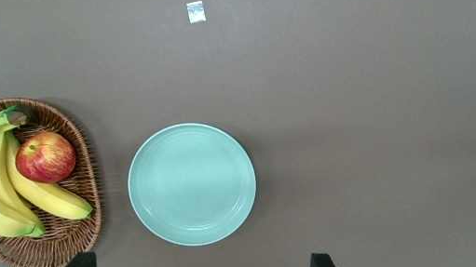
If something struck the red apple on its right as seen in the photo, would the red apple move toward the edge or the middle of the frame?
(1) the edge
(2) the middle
(1)
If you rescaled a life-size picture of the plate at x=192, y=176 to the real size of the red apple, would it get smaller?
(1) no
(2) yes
(2)
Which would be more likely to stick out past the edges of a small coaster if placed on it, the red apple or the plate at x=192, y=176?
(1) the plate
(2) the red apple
(1)
